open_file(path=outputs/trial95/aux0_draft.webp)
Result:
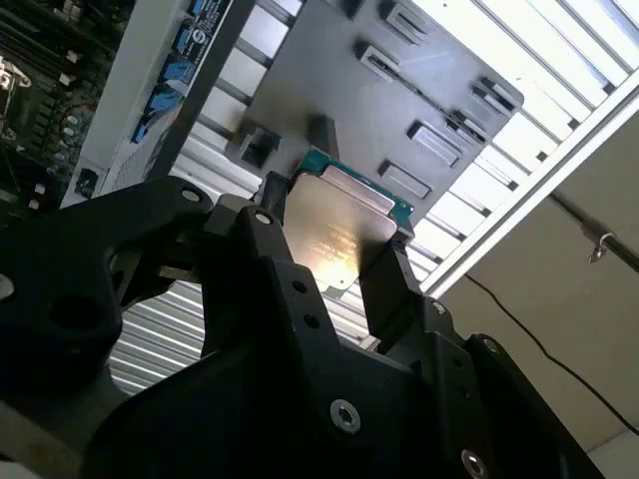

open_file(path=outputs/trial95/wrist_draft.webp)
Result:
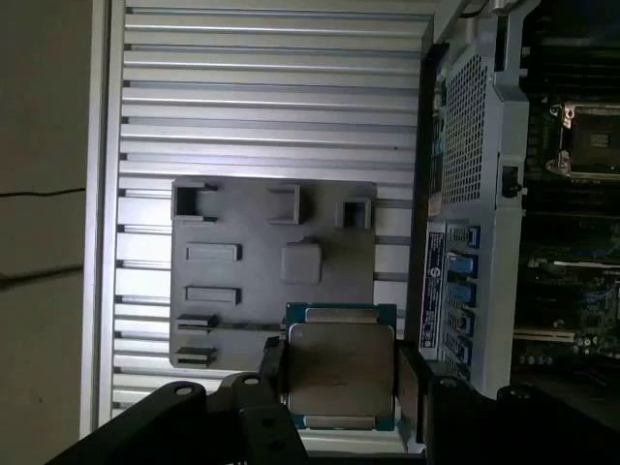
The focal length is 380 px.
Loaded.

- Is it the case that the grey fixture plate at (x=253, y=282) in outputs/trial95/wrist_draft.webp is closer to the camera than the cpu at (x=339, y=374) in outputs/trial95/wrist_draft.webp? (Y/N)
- N
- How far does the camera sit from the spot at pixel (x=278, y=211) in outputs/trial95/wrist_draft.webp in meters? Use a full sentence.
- The estimated depth of the spot at pixel (x=278, y=211) in outputs/trial95/wrist_draft.webp from the camera is 0.410 m.
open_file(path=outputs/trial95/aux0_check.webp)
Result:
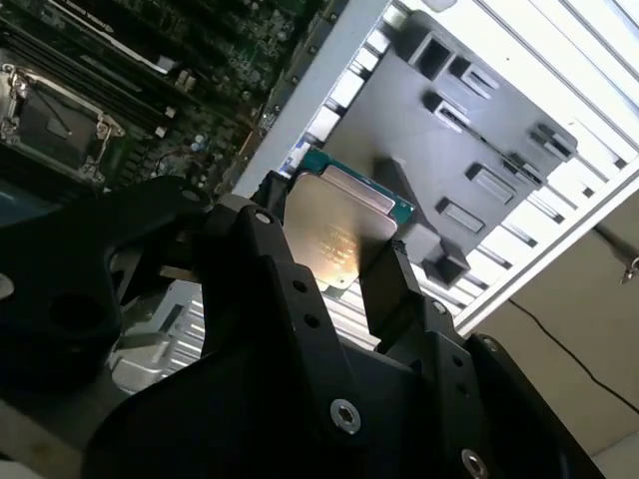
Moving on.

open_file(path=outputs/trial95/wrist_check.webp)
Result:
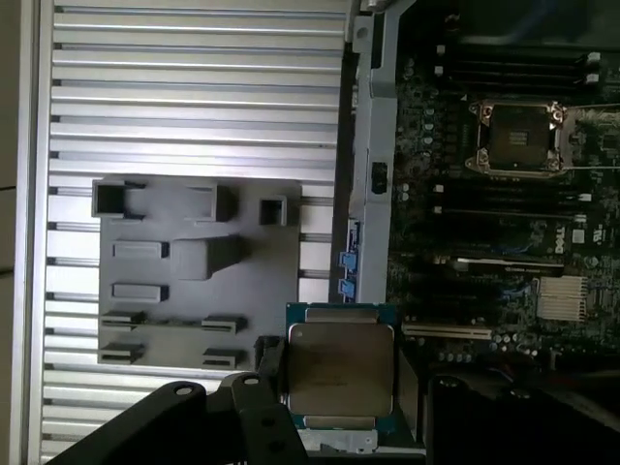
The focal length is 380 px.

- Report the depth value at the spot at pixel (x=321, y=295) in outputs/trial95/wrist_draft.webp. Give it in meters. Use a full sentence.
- The spot at pixel (x=321, y=295) in outputs/trial95/wrist_draft.webp has a depth from the camera of 0.412 m.
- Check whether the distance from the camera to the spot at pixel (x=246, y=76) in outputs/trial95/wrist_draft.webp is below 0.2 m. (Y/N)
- N
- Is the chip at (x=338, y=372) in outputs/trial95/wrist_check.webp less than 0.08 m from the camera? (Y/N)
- N
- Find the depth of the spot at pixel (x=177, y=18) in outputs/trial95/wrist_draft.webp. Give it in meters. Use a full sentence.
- The distance between the lens and the spot at pixel (x=177, y=18) in outputs/trial95/wrist_draft.webp is 0.415 m.
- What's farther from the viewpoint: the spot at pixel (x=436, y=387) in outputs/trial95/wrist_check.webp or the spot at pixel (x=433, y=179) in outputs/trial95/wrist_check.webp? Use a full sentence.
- When the spot at pixel (x=436, y=387) in outputs/trial95/wrist_check.webp and the spot at pixel (x=433, y=179) in outputs/trial95/wrist_check.webp are compared by camera distance, the farther is the spot at pixel (x=433, y=179) in outputs/trial95/wrist_check.webp.
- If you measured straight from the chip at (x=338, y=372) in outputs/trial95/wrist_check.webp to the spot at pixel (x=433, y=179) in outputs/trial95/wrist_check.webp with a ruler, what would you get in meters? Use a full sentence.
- The direct distance between the chip at (x=338, y=372) in outputs/trial95/wrist_check.webp and the spot at pixel (x=433, y=179) in outputs/trial95/wrist_check.webp works out to 0.279 m.
